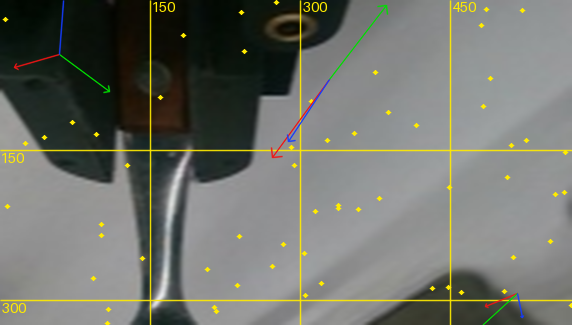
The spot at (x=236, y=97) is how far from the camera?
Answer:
3.2 in
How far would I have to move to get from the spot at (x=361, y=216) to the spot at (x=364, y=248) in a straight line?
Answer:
0.6 in
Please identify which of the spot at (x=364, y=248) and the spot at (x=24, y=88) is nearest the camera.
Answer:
the spot at (x=24, y=88)
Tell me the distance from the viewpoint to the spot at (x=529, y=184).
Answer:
7.8 in
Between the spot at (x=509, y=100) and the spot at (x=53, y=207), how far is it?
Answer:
5.8 in
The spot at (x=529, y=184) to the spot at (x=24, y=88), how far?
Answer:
6.5 in
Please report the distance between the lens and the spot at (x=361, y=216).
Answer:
8.2 in
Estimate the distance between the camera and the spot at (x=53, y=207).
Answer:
8.2 in
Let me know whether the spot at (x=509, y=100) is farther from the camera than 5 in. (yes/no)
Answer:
yes
